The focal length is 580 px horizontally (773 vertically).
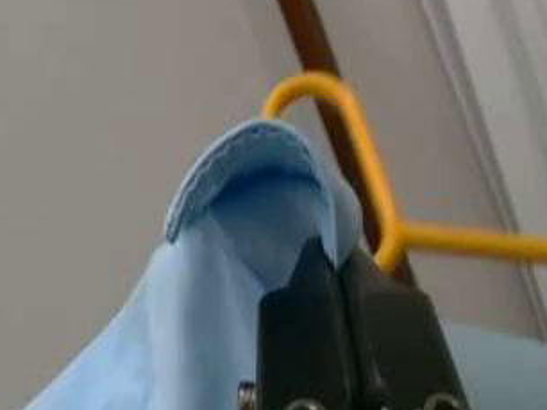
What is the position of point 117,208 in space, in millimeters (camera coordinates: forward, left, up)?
(719, 195, -5)

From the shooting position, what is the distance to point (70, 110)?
71.2cm

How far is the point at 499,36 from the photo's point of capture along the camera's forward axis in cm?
107.0

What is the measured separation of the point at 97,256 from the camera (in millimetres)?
691

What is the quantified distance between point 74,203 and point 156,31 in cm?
22.7

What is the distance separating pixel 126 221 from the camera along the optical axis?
72.3 centimetres

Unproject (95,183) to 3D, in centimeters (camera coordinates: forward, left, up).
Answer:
(71.0, 21.8, 1.8)

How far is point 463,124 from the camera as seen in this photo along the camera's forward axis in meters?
1.195

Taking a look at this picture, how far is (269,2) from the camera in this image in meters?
0.952

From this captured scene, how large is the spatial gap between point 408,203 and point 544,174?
275 millimetres

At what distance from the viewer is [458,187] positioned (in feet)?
3.757

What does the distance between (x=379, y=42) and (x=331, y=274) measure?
0.987 metres

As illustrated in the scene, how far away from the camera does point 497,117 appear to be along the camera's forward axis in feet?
3.650

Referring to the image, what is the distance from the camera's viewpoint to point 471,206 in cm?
115.8

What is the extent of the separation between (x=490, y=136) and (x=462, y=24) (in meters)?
0.174

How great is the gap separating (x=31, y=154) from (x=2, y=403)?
213 mm

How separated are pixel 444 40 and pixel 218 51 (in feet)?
1.696

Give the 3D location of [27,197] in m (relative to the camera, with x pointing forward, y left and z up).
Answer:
(0.657, 0.280, 0.005)
